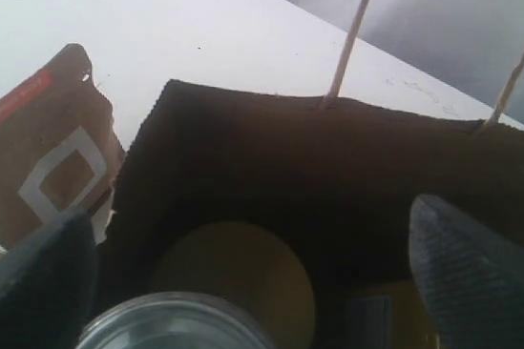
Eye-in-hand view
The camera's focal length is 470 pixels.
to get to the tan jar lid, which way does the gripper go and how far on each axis Left 0 inches; down 4 inches; forward 4 inches.
